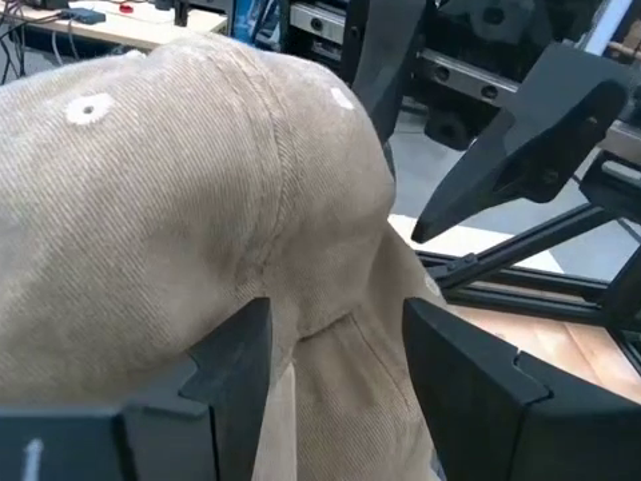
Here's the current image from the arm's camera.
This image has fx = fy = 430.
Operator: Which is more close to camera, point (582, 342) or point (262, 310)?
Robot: point (262, 310)
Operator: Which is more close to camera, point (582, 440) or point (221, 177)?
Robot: point (582, 440)
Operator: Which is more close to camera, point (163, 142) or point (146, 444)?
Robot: point (146, 444)
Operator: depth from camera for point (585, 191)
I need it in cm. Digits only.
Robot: 18.0
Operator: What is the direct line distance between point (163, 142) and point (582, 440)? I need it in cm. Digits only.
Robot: 8.0
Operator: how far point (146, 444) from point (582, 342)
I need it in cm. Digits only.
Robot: 58.4
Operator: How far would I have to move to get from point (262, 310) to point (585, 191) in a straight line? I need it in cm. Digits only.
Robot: 15.1
